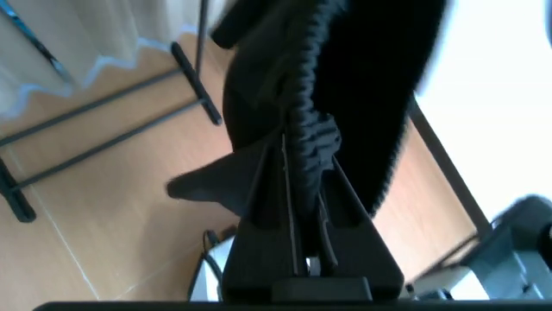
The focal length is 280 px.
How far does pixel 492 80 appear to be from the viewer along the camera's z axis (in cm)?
116.3

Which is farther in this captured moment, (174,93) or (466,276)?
(174,93)

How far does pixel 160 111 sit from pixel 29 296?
76.6 centimetres

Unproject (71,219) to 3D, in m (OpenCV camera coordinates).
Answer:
(-0.722, 0.234, 0.998)

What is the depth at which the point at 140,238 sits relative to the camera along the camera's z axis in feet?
3.447

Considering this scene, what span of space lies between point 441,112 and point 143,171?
141.4 cm

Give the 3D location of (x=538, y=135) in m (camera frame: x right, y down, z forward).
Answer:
(1.079, -0.077, 1.142)

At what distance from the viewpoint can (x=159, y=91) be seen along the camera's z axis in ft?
3.863

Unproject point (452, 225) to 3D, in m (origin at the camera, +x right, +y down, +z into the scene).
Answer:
(0.961, 0.385, 1.508)

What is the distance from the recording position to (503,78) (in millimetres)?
1124

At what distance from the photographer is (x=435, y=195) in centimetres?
151.3

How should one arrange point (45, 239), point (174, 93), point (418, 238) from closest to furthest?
point (45, 239) < point (174, 93) < point (418, 238)

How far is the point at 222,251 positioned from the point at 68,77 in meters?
0.812

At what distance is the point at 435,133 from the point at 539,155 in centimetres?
43.2

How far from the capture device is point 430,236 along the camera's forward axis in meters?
1.448

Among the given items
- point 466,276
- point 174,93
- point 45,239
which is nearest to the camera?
point 466,276

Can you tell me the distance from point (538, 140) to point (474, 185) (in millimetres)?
396

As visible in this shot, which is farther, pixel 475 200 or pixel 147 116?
pixel 475 200

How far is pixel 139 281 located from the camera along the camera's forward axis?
102.4 centimetres

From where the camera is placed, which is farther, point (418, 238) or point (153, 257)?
point (418, 238)

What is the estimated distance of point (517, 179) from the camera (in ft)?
4.241

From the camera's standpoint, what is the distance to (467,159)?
1.449 m

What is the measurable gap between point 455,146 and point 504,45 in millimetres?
545
